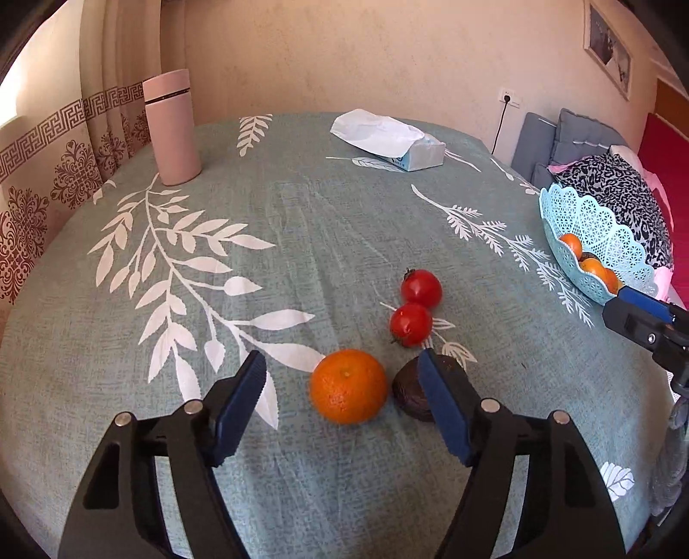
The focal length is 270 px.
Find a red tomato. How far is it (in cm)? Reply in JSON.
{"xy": [412, 321], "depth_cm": 15.5}
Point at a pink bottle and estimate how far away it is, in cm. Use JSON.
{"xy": [166, 92], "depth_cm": 20.3}
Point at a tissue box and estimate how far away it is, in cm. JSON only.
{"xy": [426, 152], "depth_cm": 34.0}
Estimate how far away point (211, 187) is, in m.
0.28
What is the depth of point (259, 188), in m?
0.28
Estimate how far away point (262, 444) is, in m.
0.12
